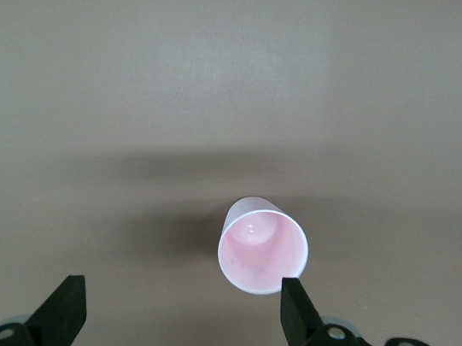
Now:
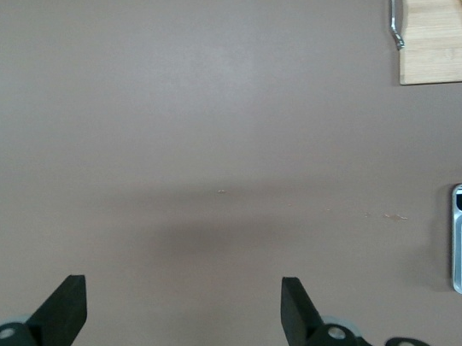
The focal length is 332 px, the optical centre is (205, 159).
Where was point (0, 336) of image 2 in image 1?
on the gripper
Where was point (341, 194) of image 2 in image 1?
[448, 295]
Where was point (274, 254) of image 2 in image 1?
out of view
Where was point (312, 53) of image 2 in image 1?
[426, 73]
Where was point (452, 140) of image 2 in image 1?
out of view
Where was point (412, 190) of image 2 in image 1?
out of view
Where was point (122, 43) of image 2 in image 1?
[110, 40]
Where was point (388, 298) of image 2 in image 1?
out of view
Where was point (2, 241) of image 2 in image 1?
out of view
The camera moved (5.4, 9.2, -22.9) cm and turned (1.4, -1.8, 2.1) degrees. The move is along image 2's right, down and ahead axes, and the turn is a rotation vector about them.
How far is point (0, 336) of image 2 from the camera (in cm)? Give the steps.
Match in image 1: it moves with the camera, so can't triangulate
Estimated depth ≈ 10.2 cm
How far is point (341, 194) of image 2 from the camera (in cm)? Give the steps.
Match in image 1: (448, 295)
Lens distortion: small
Corrected for the turn = (448, 295) rotated by (-1.4, 1.8, -2.1) degrees = (472, 298)
Parallax in x = 472 - 341 = 131 px
Pixels from centre = 472 - 205 = 267 px
Depth = (focal length × move right - pixels from centre × move ahead) / parallax = (332 × 5.4 - 267 × (-22.9)) / 131 = (1792.8 - (-6114.3)) / 131 = 7907.1 / 131 = 60.4 cm
